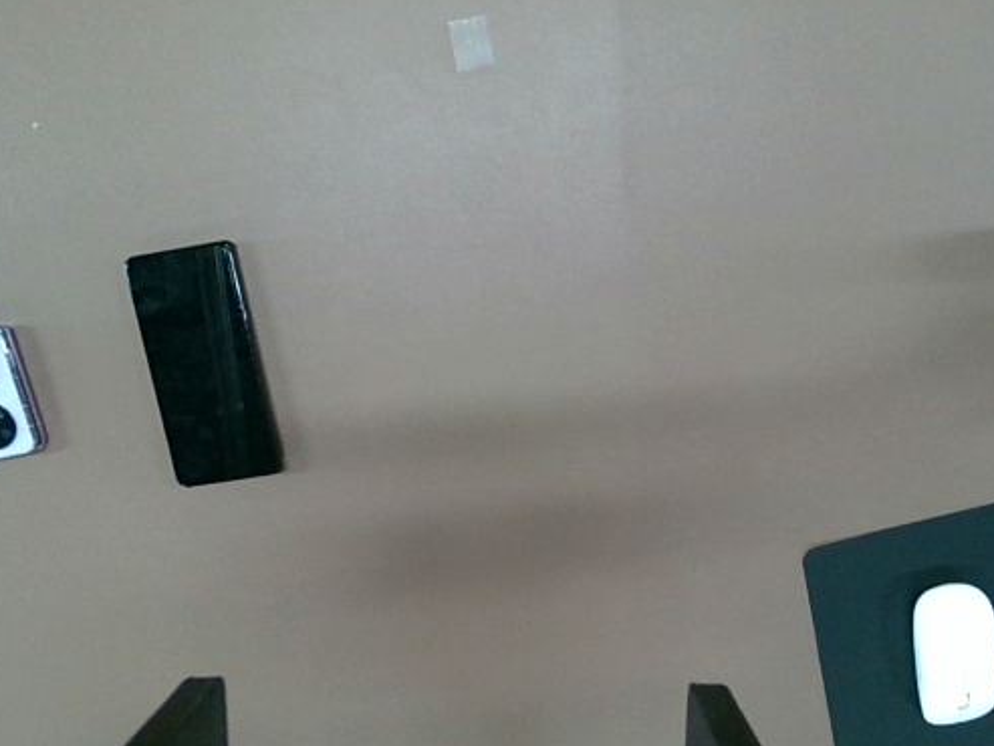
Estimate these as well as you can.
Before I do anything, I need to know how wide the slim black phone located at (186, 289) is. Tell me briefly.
Best guess: 7.2 centimeters.

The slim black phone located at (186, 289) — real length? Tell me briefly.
Roughly 15.4 centimeters.

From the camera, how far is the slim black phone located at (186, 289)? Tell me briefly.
50.1 centimeters or so.

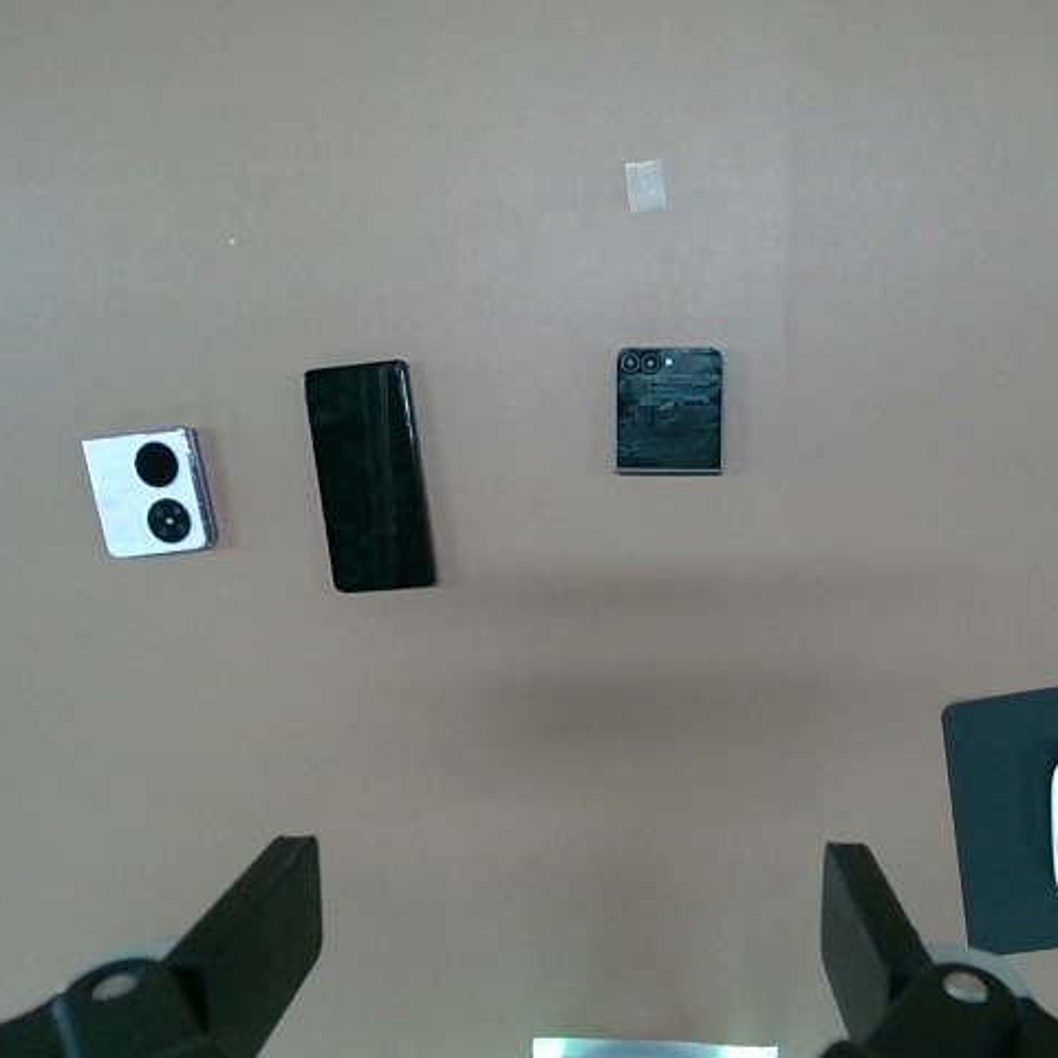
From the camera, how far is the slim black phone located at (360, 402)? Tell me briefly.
57.6 centimeters or so.

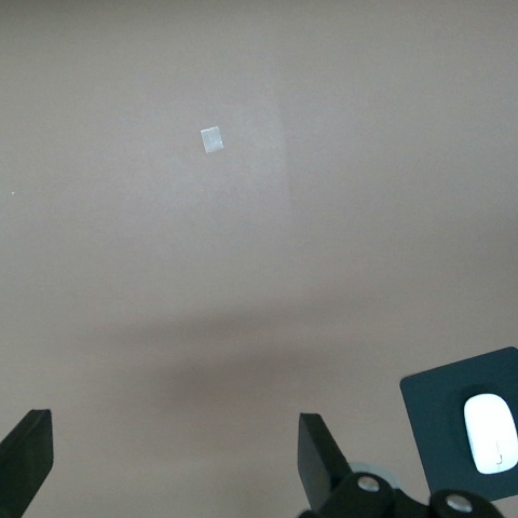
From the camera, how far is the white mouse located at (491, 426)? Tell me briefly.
54.6 centimeters or so.

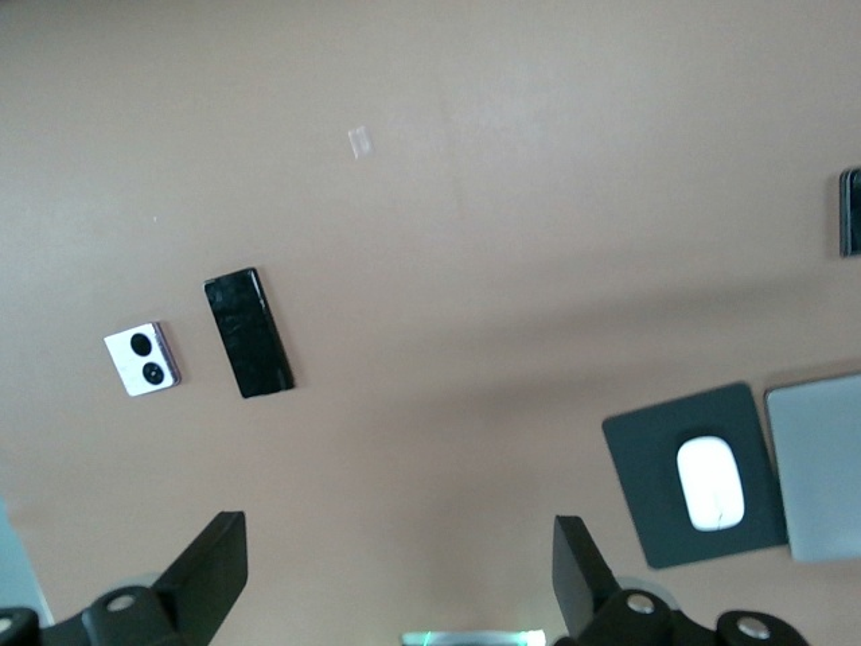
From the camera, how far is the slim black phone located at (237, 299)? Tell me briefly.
63.0 centimeters or so.

